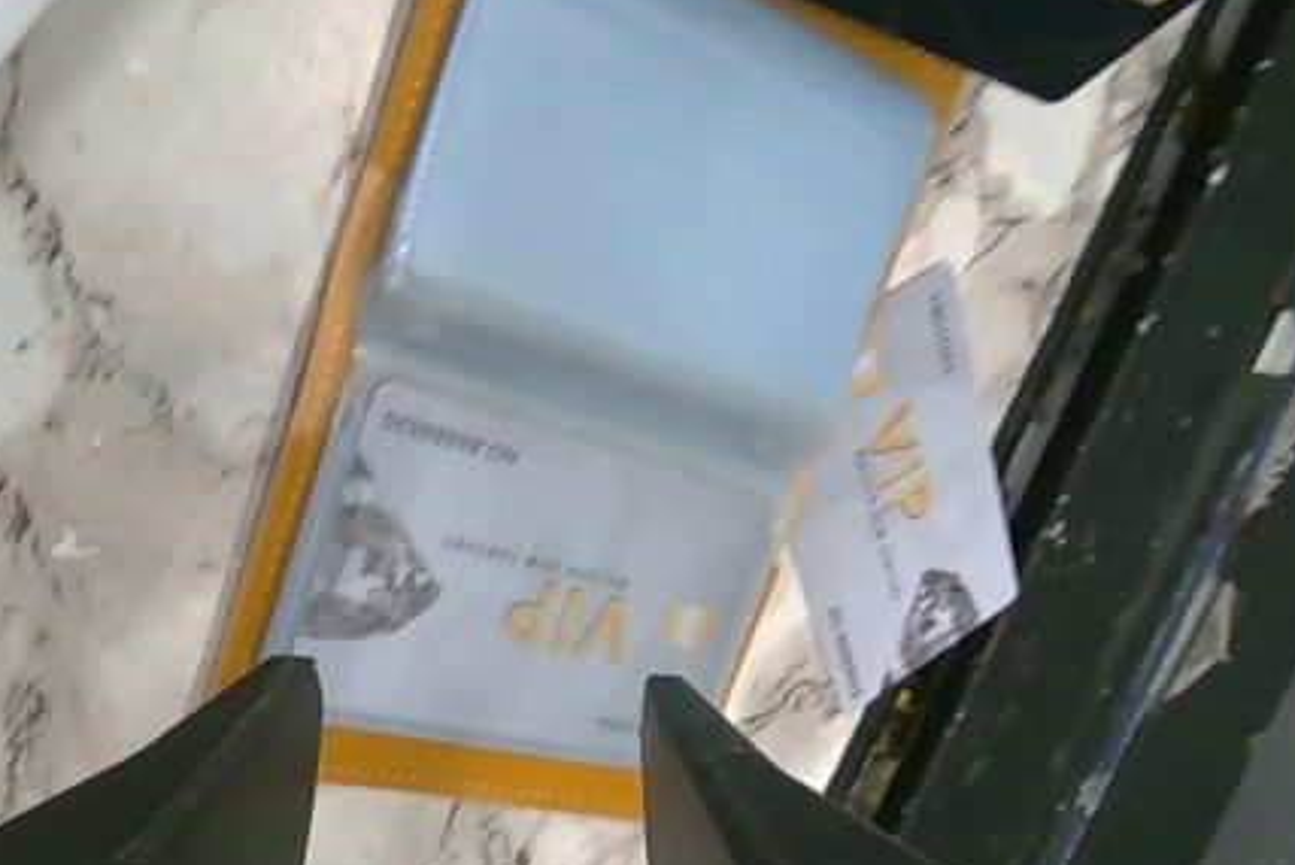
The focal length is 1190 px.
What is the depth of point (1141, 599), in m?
0.302
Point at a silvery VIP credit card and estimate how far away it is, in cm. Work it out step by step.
Pixel: (501, 572)
Endpoints: (476, 743), (570, 438)
Apparent size = sqrt((570 - 476)^2 + (743 - 438)^2) = 319 px
Actual size ≈ 5.6 cm
Depth = focal length * actual size / apparent size = 1190 * 5.6 / 319 = 20.9 cm
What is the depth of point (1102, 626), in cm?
29.9
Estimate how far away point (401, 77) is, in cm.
17.7
